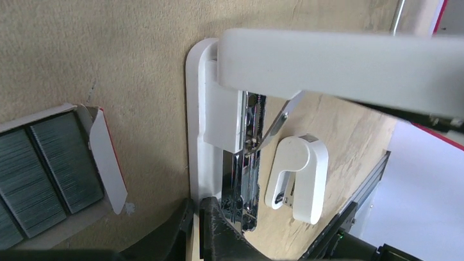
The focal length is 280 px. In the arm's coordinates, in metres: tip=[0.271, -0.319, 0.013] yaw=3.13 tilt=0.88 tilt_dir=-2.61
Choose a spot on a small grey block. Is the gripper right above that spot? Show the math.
Small grey block: at (6, 155)
Spot straight below the gripper: (191, 197)
Offset right in the image: about -0.076 m
Offset up in the image: about 0.053 m
Image right, in the arm's axes = (cos(yaw), sin(yaw)) = (cos(3.13), sin(3.13)) = (-1.000, 0.012)
Image up, in the arm's axes = (-sin(yaw), cos(yaw)) = (-0.012, -1.000)
Move = offset right * image right + offset up * image up = -0.076 * (-1.000, 0.012) + 0.053 * (-0.012, -1.000) = (0.075, -0.054) m
Goal = tip + move = (0.271, -0.319) + (0.075, -0.054) = (0.346, -0.373) m
Distance to move = sqrt(0.075^2 + (-0.054)^2) = 0.092 m
Lined up (within 0.02 m)? 0.092 >= 0.02, so no
